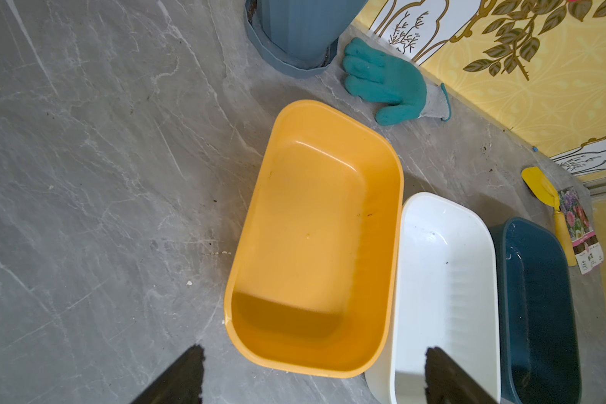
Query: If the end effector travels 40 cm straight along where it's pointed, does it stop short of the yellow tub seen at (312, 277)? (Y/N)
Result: N
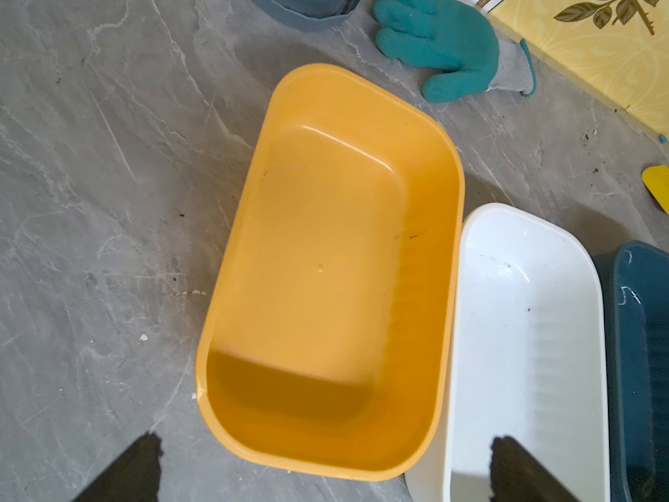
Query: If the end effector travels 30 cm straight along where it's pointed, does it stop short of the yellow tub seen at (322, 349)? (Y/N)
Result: N
